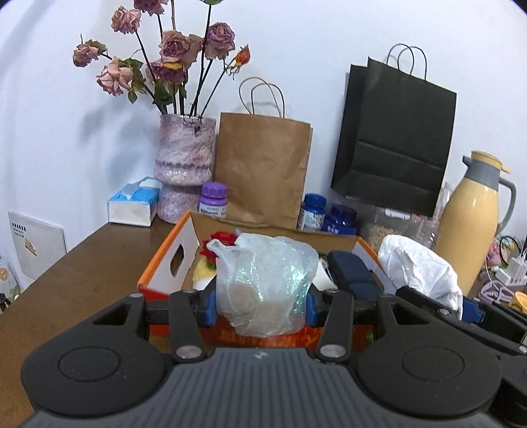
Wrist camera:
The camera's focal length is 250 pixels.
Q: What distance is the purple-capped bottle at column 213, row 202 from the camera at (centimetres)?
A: 49.4 cm
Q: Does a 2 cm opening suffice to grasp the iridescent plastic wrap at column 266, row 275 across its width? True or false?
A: false
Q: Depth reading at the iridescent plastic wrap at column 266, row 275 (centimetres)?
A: 11.4 cm
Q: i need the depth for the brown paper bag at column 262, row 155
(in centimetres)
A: 51.2 cm
